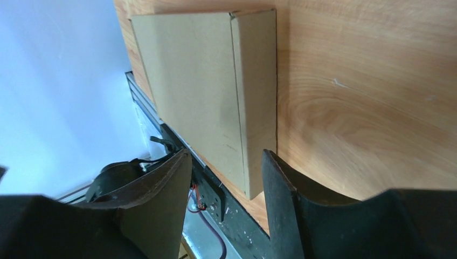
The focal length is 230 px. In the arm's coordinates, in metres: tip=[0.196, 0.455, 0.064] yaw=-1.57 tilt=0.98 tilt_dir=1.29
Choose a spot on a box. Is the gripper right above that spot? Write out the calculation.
Box: at (208, 51)
Where the gripper would land: (251, 139)
Error right in the image ≈ -0.038 m
Error up in the image ≈ 0.053 m
Image right, in the arm's axes = (cos(yaw), sin(yaw)) = (cos(-1.57), sin(-1.57)) = (0.001, -1.000)
Image up, in the arm's axes = (-sin(yaw), cos(yaw)) = (1.000, 0.001)
Move = error right × image right + error up × image up = -0.038 × (0.001, -1.000) + 0.053 × (1.000, 0.001) = (0.053, 0.038) m
Target = tip + move = (0.196, 0.455) + (0.053, 0.038) = (0.249, 0.493) m
Length of the move = √(0.053² + 0.038²) = 0.065 m
Lined up (within 0.02 m)? 0.065 ≥ 0.02, so no
